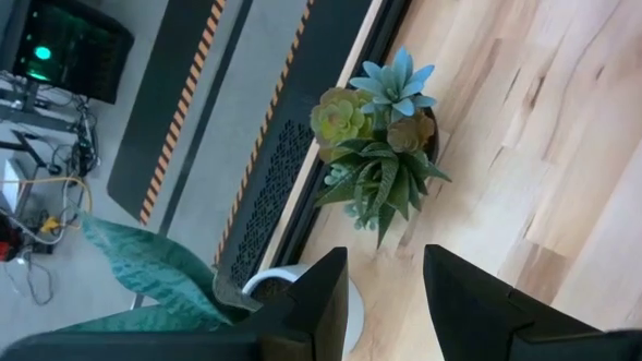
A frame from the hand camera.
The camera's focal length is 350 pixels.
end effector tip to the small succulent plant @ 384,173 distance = 0.132 meters
